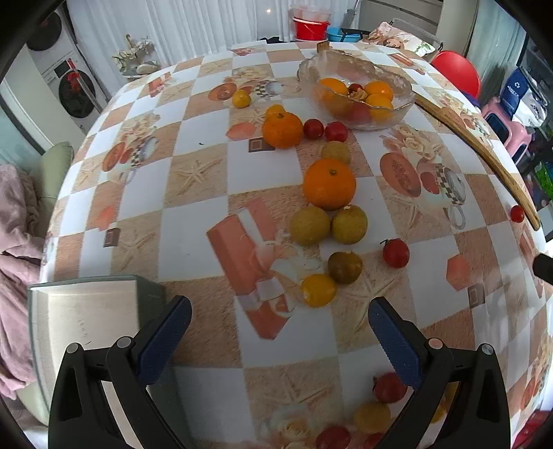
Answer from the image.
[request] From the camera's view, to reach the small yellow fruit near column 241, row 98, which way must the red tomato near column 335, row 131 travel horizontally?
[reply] Left.
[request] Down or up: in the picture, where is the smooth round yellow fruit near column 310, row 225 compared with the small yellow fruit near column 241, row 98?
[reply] Down.
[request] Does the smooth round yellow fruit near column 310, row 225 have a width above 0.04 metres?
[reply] Nope.
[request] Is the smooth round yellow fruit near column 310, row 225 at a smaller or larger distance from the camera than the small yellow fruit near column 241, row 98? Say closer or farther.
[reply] Closer.
